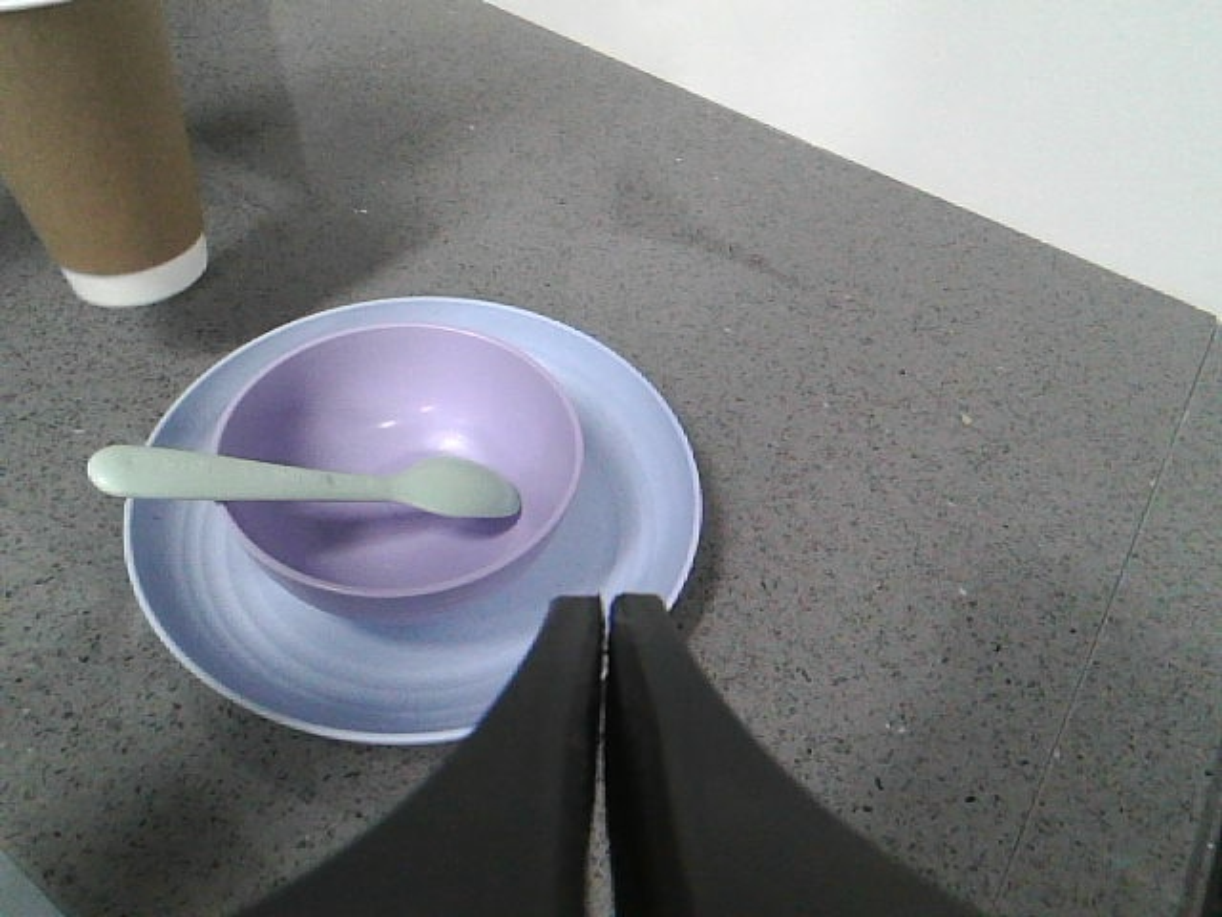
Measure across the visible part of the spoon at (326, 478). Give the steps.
Actual span ≈ 15.2 cm
Edge pixels: (88, 463), (517, 490)
Apparent span = √((517 − 88)² + (490 − 463)²) = 430 px
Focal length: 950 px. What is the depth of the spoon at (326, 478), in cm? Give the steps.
Depth = focal length × actual span ÷ apparent span = 950 × 15.2 ÷ 430 = 33.6 cm
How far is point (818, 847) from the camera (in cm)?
6.7
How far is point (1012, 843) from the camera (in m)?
0.324
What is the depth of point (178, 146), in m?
0.372
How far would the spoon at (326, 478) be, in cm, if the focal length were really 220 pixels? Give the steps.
Depth = focal length × actual span ÷ apparent span = 220 × 15.2 ÷ 430 = 7.8 cm
